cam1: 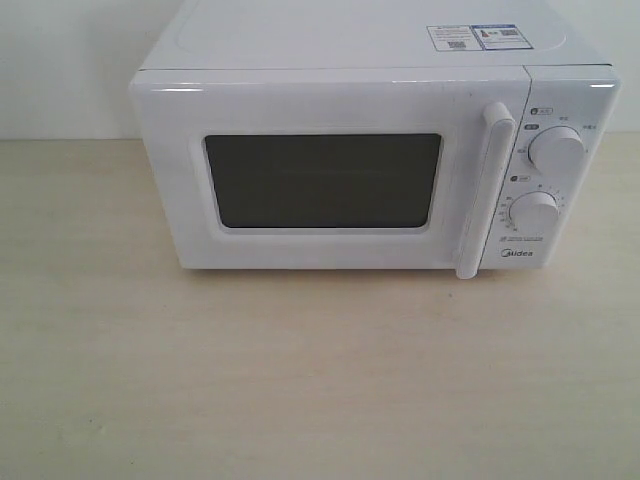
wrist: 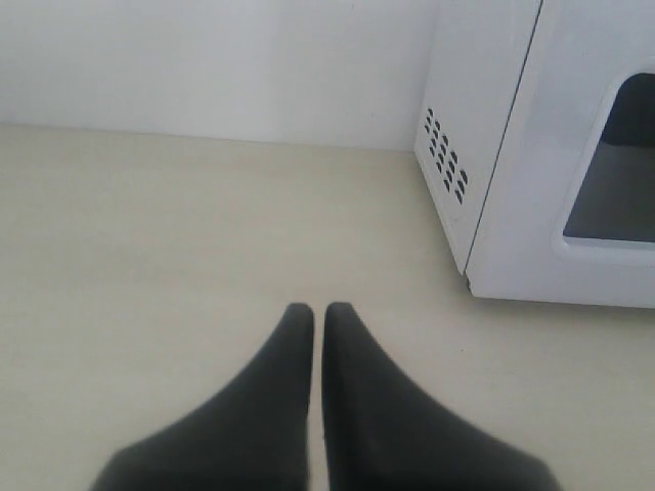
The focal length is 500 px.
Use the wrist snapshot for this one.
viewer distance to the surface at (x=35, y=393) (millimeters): 324
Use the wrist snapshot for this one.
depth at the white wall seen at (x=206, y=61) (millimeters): 600
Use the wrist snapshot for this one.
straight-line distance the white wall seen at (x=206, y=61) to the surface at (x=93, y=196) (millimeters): 204
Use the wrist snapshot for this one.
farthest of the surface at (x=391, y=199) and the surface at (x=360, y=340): surface at (x=391, y=199)
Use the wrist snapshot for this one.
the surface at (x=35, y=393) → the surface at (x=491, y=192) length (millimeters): 336
